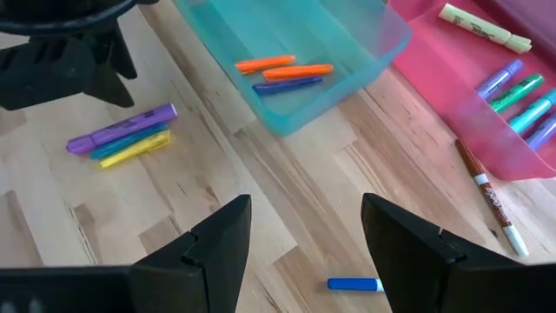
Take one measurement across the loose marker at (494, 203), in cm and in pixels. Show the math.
Physical size ≈ 13.7 cm
Edge pixels: (460, 138), (522, 256)
Size in the image = √((522 − 460)² + (256 − 138)²) = 133 px
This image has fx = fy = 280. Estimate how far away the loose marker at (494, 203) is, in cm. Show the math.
Distance = focal length × physical size / size in the image = 280 × 13.7 / 133 = 28.8 cm
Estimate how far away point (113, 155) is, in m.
0.307
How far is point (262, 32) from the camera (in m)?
0.378
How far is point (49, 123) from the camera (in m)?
0.326
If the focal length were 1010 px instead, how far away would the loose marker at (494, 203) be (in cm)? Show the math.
Distance = focal length × physical size / size in the image = 1010 × 13.7 / 133 = 104.0 cm
